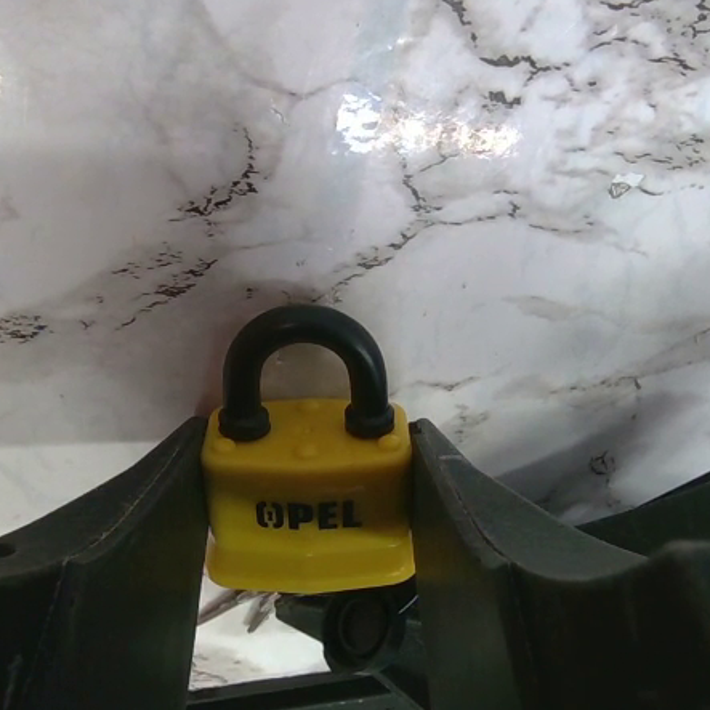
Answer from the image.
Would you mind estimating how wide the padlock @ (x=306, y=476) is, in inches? approx. 1.7 in
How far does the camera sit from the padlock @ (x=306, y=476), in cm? approx. 12.5 cm
